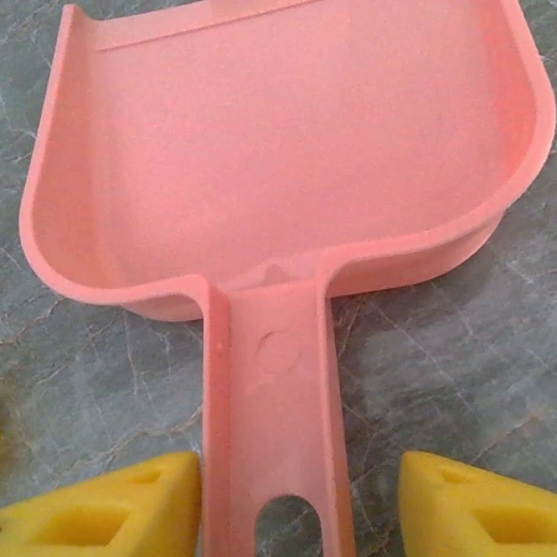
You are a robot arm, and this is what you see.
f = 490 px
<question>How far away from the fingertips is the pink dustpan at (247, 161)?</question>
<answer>The pink dustpan at (247, 161) is located 9.6cm from the end effector's fingertips.</answer>
